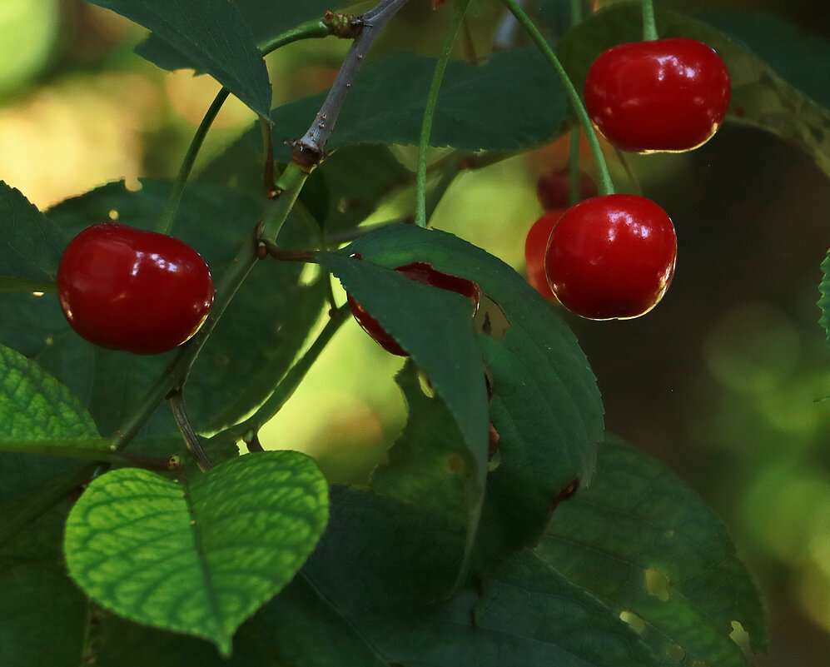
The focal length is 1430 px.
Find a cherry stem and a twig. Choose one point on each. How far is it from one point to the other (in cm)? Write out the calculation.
Cherry stem: pixel (213, 112), depth ≈ 19.9 cm
Twig: pixel (188, 429), depth ≈ 18.7 cm
Difference in the image plane ≈ 4.3 cm
Depth difference = 19.9 − 18.7 = 1.2 cm
Total distance = √(difference in the image plane² + depth difference²) = √(4.3² + 1.2²) = 4.5 cm
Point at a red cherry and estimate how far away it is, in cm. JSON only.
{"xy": [132, 289], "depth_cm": 19.1}
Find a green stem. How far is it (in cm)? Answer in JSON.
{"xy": [217, 310], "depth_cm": 19.3}
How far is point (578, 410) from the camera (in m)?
0.18
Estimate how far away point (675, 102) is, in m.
0.21
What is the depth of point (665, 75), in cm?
21.5
